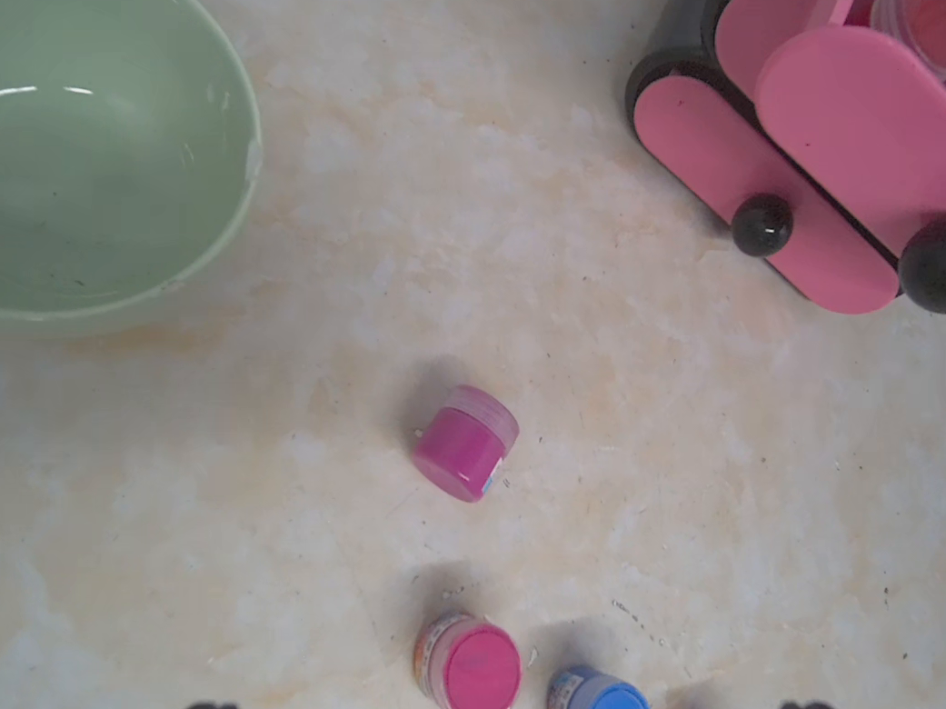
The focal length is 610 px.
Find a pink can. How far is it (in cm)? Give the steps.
Location: (466, 654)
Opposite edges: (417, 643), (516, 693)
Span in the image = √((516 - 417)² + (693 - 643)²) = 111 px
Real span ≈ 4.1 cm
Depth = focal length · real span / span in the image = 610 · 4.1 / 111 = 22.5 cm
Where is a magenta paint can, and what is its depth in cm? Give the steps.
Location: (473, 431)
Opposite edges: (431, 420), (500, 464)
Span in the image = √((500 - 431)² + (464 - 420)²) = 82 px
Real span ≈ 3.2 cm
Depth = focal length · real span / span in the image = 610 · 3.2 / 82 = 23.8 cm
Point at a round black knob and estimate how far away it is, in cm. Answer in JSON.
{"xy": [763, 215], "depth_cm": 31.7}
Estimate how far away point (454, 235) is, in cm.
28.6
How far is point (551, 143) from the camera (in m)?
0.320
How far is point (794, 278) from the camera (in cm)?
35.3
